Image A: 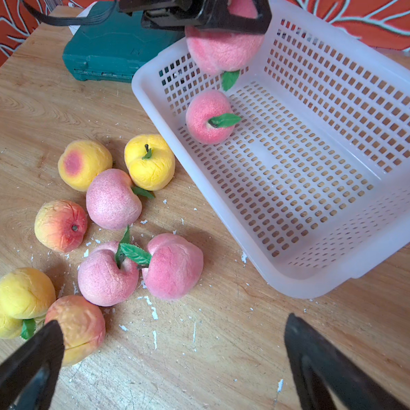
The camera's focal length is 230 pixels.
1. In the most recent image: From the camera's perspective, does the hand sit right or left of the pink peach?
right
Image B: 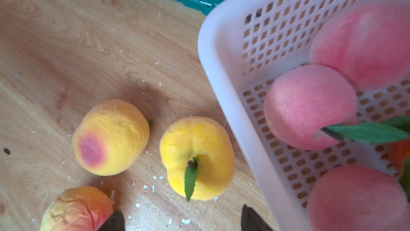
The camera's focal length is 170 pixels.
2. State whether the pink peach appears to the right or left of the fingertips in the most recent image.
right
